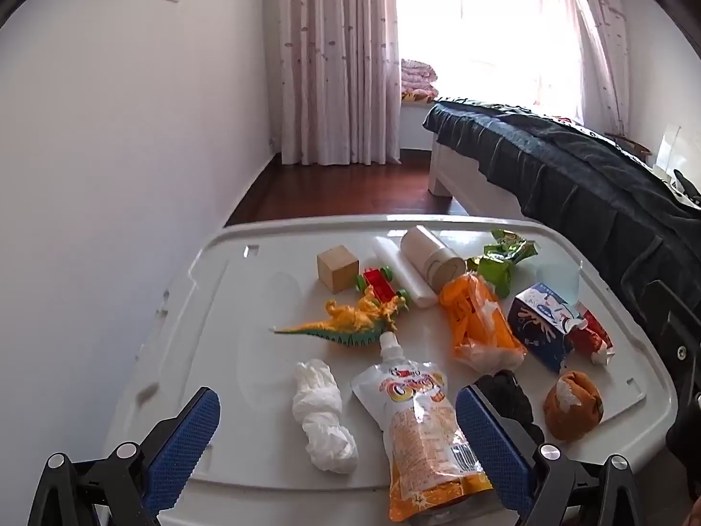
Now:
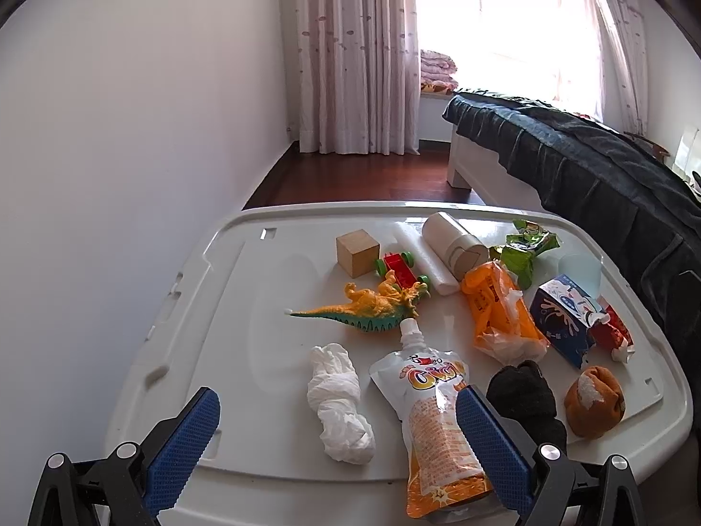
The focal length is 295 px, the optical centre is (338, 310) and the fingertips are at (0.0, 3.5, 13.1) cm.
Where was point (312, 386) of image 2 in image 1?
[297, 400]
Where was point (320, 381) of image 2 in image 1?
[304, 396]
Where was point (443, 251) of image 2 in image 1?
[421, 265]
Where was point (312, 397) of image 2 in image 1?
[297, 412]
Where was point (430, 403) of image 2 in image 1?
[408, 414]
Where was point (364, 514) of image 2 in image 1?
[352, 520]
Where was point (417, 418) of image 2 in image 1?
[396, 429]
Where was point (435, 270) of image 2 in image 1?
[413, 283]
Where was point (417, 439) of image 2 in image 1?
[397, 448]
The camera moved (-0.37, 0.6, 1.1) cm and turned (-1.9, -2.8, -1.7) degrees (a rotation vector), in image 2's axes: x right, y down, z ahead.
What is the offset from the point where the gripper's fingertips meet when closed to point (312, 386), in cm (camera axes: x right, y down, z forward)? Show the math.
In image 1: (297, 400)
Lens distortion: small
Corrected for the turn = (297, 400) rotated by (1.9, 2.8, 1.7) degrees = (309, 388)
Disparity in x = 309 − 312 = -3 px, too small to triangulate
Depth ≈ 19.9 cm
Right of the camera = (x − centre x) × depth ÷ focal length = (312 − 338) × 19.9 ÷ 295 = -1.8 cm
Down from the camera = (y − centre y) × depth ÷ focal length = (386 − 310) × 19.9 ÷ 295 = 5.1 cm
Offset = (right, down, depth) − fingertips = (-1.8, 5.1, 19.9) − (0.0, 3.5, 13.1) = (-1.8, 1.6, 6.8) cm
Between the fingers? no
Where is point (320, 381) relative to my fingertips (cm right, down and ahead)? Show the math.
In image 1: (304, 396)
Lens distortion: small
Corrected for the turn = (304, 396) rotated by (1.9, 2.8, 1.7) degrees = (316, 384)
Disparity in x = 316 − 320 = -4 px, too small to triangulate
Depth ≈ 19.7 cm
Right of the camera = (x − centre x) × depth ÷ focal length = (320 − 338) × 19.7 ÷ 295 = -1.2 cm
Down from the camera = (y − centre y) × depth ÷ focal length = (381 − 310) × 19.7 ÷ 295 = 4.7 cm
Offset = (right, down, depth) − fingertips = (-1.2, 4.7, 19.7) − (0.0, 3.5, 13.1) = (-1.2, 1.2, 6.6) cm
Between the fingers? no
